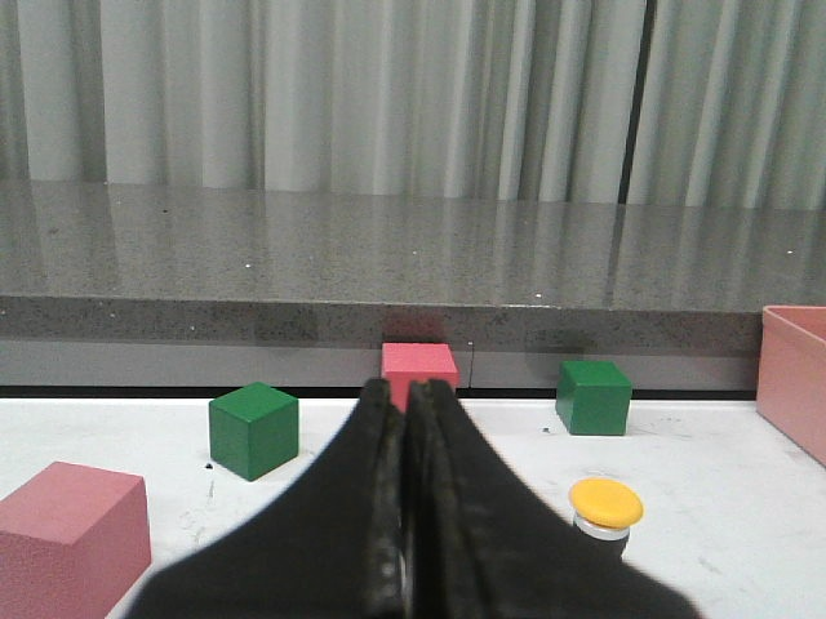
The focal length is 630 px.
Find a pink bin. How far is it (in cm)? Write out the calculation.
Pixel: (793, 355)
Edges: (791, 306), (791, 439)
Size in the image = 439 - 306 = 133 px
True size ~ 12.1 cm
Depth = focal length * true size / size in the image = 630 * 12.1 / 133 = 57.3 cm
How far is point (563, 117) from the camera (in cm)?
117.8
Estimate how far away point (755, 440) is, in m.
0.553
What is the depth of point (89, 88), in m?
1.109
